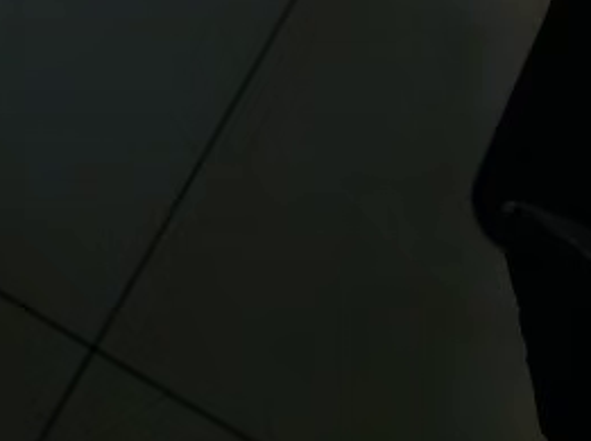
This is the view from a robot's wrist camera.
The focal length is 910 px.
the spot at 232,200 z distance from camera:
72.3 cm
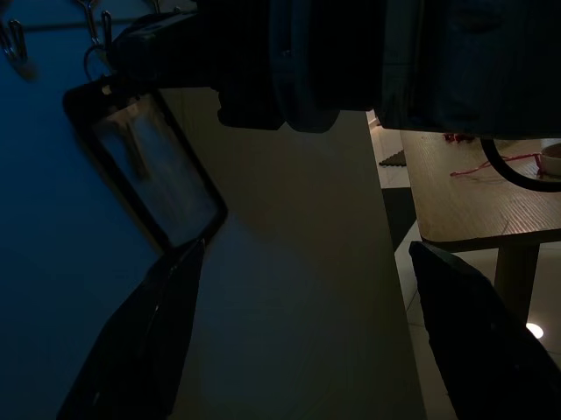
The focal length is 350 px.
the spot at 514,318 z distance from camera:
7.0 cm
